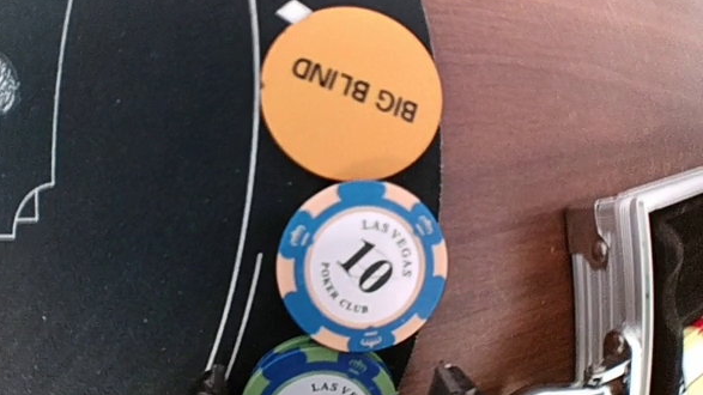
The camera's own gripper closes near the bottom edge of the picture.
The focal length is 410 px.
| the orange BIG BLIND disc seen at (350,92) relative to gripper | 0.4 centimetres right, then 6.4 centimetres up, then 4.1 centimetres forward |
